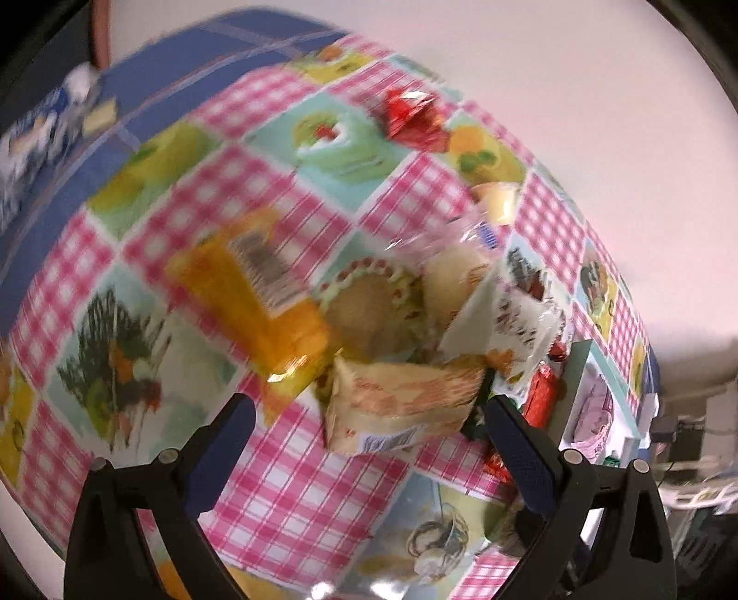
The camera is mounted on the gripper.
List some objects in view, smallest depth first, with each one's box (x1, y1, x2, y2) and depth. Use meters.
- orange snack package: [167, 209, 329, 399], 0.119 m
- beige snack package: [325, 356, 484, 455], 0.128 m
- beige snack package: [422, 243, 490, 336], 0.168 m
- clear plastic snack bag: [387, 209, 500, 338], 0.168 m
- red candy wrapper: [385, 88, 449, 152], 0.199 m
- pink wrapped snack: [571, 376, 614, 462], 0.212 m
- red candy wrapper: [485, 363, 561, 483], 0.220 m
- red candy wrapper: [548, 336, 567, 362], 0.226 m
- light green box: [547, 340, 641, 443], 0.231 m

